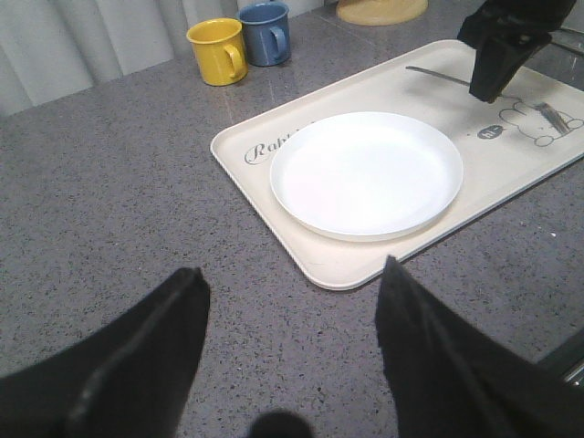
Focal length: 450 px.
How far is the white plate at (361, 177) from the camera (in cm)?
42.4
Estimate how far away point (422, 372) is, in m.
0.09
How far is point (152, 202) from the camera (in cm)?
46.2
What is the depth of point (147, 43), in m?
0.68
